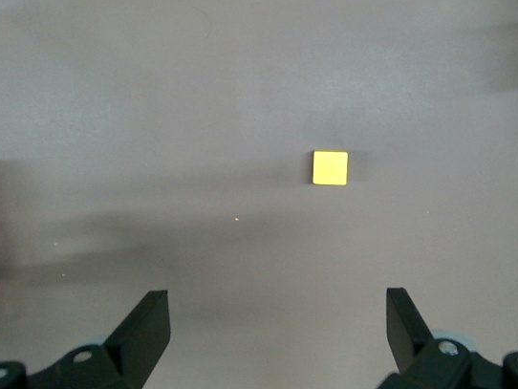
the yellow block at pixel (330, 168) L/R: Right.
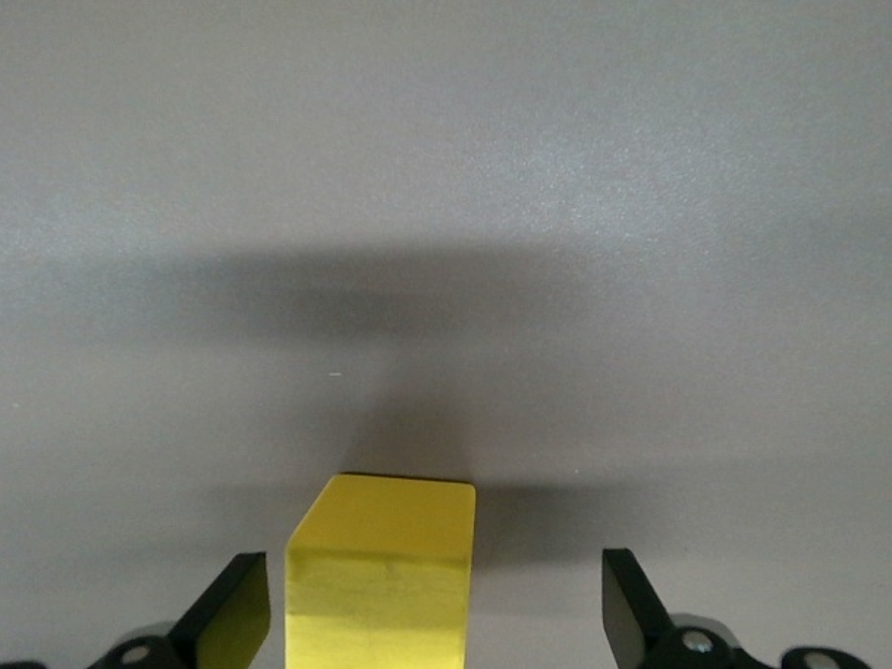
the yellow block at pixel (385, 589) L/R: Left.
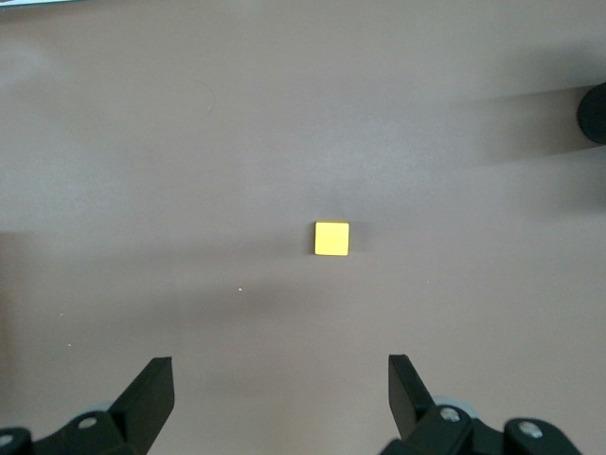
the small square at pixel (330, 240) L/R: Right.
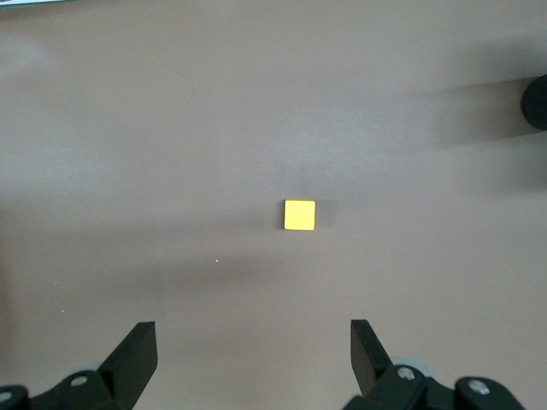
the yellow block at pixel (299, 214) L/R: Right.
